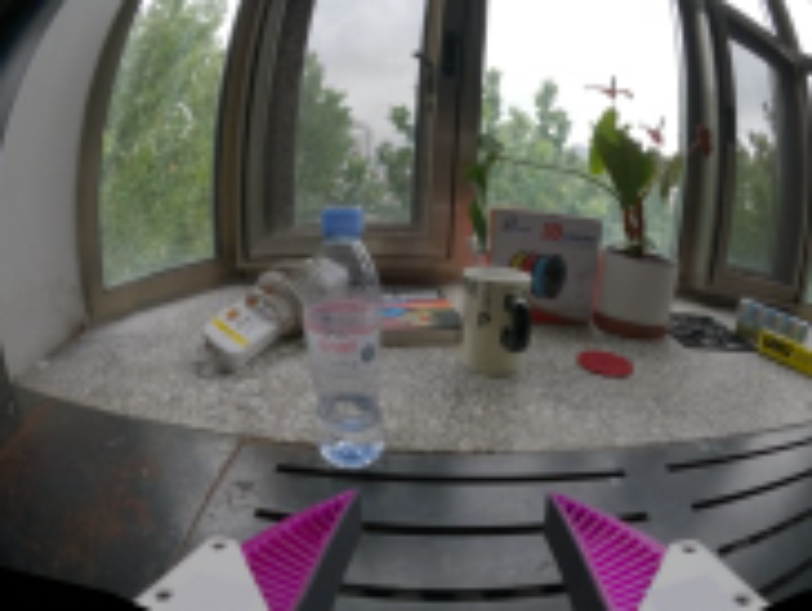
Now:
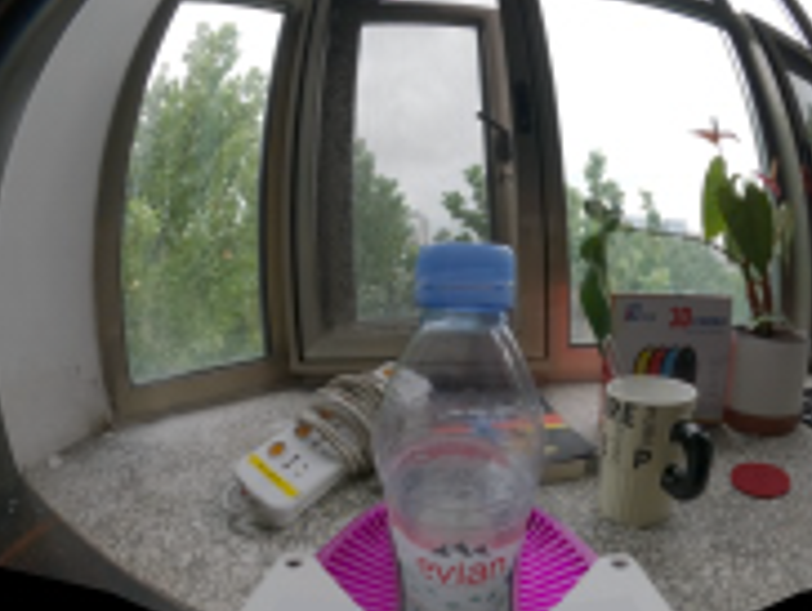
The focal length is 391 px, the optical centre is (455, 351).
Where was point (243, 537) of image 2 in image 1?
[207, 379]
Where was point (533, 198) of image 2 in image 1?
[448, 128]
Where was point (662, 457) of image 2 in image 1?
[499, 320]
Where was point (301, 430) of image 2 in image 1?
[250, 300]
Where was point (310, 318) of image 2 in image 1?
[254, 222]
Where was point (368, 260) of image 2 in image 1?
[306, 173]
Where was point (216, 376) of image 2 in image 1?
[173, 276]
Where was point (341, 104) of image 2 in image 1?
[295, 41]
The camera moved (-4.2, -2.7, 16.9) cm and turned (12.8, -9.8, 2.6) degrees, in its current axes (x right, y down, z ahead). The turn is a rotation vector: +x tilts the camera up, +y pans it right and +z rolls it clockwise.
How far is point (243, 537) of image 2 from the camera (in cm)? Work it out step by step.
Same point in image 1: (207, 379)
Lens distortion: too large to triangulate
Depth ≈ 31.1 cm
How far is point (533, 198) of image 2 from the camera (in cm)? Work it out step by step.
Same point in image 1: (448, 128)
Lens distortion: too large to triangulate
Depth ≈ 71.2 cm
